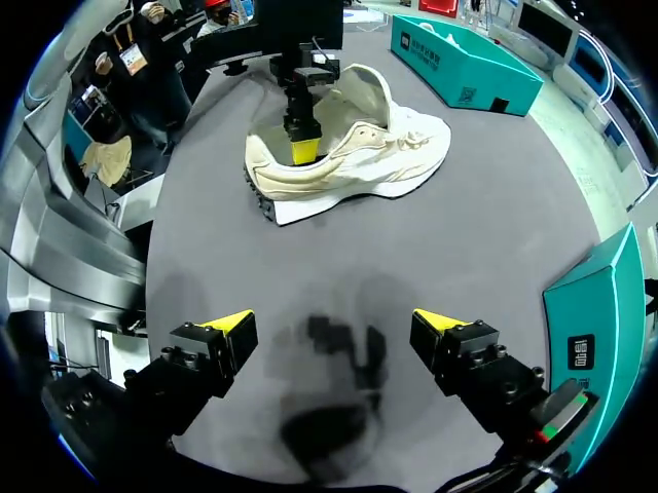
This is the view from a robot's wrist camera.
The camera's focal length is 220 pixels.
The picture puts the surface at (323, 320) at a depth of 23.0cm.
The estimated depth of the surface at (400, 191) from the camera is 26.9cm.
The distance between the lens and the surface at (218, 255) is 26.9cm.
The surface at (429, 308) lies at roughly 22.5cm from the camera.
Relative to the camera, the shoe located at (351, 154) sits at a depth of 20.5cm.
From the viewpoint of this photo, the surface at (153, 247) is 28.2cm away.
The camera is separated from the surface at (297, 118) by 17.0cm.
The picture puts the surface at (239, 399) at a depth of 19.4cm.
